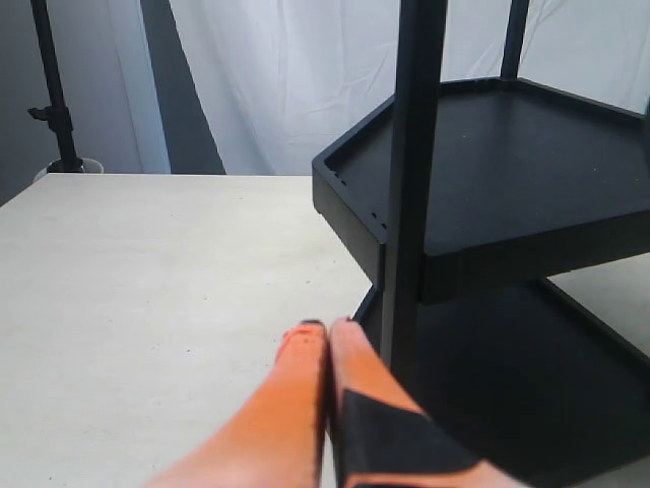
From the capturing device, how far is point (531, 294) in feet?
1.53

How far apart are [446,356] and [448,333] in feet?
0.09

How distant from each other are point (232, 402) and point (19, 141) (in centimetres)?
90.3

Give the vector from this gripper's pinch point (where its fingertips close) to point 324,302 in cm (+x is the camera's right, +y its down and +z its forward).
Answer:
(0.0, 4.3, 34.5)

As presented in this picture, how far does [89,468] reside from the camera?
1.045ft

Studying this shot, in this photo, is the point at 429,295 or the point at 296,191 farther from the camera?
the point at 296,191

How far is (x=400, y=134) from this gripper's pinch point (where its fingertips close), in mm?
122

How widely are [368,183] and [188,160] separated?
781 millimetres

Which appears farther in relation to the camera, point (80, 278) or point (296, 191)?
point (296, 191)

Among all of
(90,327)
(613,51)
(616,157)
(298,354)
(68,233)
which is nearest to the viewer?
(298,354)

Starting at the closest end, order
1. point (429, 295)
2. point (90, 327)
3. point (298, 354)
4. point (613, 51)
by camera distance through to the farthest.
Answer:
point (298, 354) → point (429, 295) → point (90, 327) → point (613, 51)

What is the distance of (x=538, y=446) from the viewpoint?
32.6 centimetres

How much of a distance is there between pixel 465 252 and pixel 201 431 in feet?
0.73

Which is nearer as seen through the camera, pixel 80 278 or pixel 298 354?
pixel 298 354

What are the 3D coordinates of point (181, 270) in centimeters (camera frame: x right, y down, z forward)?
(-14.6, 5.1, 51.5)

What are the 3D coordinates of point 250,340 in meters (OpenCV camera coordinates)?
(-0.061, 0.100, 0.421)

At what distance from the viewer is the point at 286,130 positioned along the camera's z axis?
0.89m

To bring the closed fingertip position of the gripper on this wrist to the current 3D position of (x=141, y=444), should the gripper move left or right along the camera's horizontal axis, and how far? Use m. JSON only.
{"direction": "left", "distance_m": 0.122}

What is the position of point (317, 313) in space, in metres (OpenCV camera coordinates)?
(-0.005, 0.084, 0.458)

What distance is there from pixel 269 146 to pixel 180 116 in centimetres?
21.0

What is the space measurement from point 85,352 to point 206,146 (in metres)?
0.66

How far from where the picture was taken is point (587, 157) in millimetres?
333

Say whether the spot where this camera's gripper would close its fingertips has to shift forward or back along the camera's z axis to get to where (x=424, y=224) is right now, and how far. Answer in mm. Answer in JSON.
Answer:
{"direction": "forward", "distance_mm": 110}

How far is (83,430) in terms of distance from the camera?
34.3 centimetres

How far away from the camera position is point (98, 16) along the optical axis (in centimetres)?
89.5

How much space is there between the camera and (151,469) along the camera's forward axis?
0.32 meters

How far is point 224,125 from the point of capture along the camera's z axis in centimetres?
90.3
